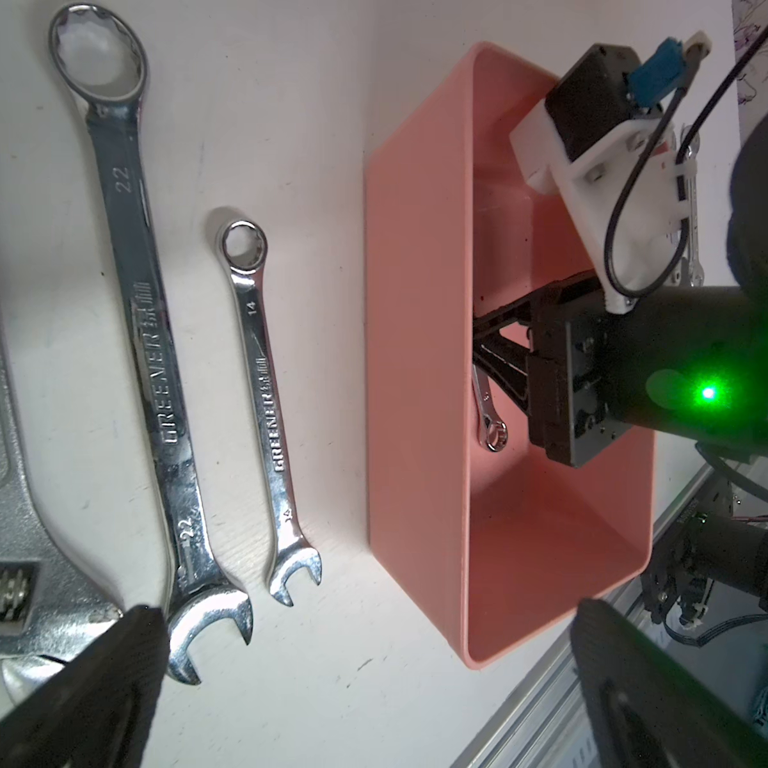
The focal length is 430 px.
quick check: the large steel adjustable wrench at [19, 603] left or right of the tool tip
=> Hmm, left.
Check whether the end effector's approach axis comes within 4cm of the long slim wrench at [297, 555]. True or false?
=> False
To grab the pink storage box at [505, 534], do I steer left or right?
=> The answer is right.
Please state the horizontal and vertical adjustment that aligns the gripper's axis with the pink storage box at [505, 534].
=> Go 8.5cm right and 12.0cm down.
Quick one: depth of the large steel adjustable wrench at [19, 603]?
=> Somewhere near 15.4cm.
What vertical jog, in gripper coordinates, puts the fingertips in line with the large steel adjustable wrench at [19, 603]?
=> It's 4.9cm down in the gripper's frame.
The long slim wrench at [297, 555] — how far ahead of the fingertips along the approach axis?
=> Roughly 9.5cm.
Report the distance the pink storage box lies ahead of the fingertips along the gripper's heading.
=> Still 14.1cm.
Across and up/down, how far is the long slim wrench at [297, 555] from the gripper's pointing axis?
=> Go 3.9cm left and 8.6cm down.
